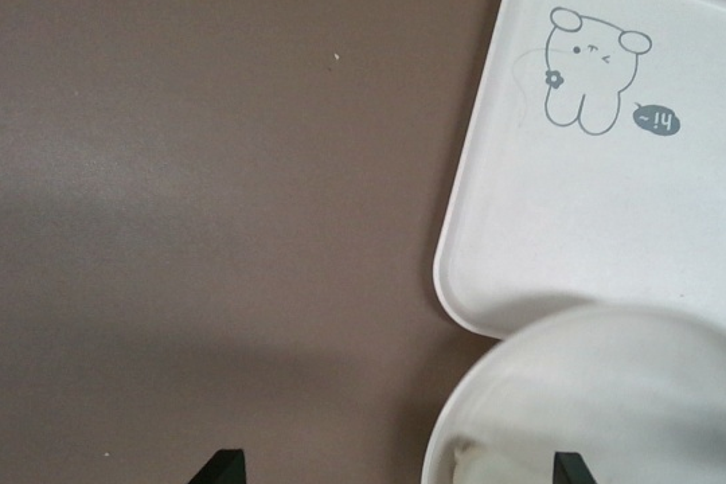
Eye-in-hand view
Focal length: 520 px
- What would it take, sideways and vertically, for the arm to point at the tray located at (723, 160)? A rough figure will do. Answer in a sentence.
- Getting the TCP in line with the tray located at (723, 160) takes 7 in to the right and 5 in up.
- Which side of the fingers is the plate located at (670, 401) on, and how far over? A rough figure will do. Answer in a sentence.
- With respect to the gripper tips, the lateral displacement of the plate located at (670, 401) is 6 in to the right.
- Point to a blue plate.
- This photo doesn't show any blue plate.
